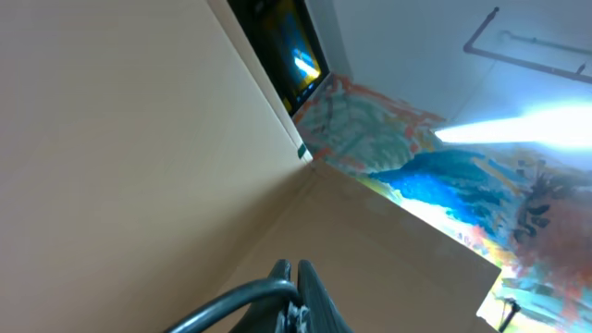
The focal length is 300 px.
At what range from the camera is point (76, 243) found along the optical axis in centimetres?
56.4

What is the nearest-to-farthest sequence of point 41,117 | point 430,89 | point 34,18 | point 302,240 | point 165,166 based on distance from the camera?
1. point 34,18
2. point 41,117
3. point 165,166
4. point 302,240
5. point 430,89

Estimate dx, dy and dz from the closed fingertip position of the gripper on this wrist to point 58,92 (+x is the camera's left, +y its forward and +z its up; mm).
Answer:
(342, 333, 143)

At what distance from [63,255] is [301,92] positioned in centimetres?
328.4

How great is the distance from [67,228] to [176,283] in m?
0.384

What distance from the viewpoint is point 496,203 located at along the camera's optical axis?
90.89 inches

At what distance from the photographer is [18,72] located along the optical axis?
1.258 ft

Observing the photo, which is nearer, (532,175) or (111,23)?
(111,23)

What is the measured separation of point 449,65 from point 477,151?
0.769m

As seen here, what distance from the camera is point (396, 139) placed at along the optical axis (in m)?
2.912

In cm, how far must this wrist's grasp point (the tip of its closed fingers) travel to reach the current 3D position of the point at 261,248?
100.4

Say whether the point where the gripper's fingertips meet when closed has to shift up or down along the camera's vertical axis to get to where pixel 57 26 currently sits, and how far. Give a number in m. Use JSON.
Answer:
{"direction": "up", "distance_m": 0.220}

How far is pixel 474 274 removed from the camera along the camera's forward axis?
32.46 inches

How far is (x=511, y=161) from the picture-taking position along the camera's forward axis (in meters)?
2.395

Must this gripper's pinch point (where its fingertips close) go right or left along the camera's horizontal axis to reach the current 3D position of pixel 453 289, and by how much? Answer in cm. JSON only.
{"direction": "right", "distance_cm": 43.6}

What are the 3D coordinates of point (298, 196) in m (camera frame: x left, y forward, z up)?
(-0.006, 1.102, -0.107)

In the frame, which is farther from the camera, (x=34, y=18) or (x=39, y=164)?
(x=39, y=164)

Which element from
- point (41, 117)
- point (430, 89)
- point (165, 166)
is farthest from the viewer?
point (430, 89)

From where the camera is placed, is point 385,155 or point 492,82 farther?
point 385,155

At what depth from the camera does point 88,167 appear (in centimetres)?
51.4

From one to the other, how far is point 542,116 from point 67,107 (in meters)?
2.292

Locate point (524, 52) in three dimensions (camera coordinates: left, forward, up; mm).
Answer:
(-1512, 1970, 766)

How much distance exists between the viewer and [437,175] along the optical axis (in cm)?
259.8

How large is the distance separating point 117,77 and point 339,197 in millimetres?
761

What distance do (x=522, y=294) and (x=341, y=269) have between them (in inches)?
71.67

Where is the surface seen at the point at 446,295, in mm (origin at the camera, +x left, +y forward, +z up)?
(-415, 824, -355)

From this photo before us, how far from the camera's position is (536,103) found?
214.1 centimetres
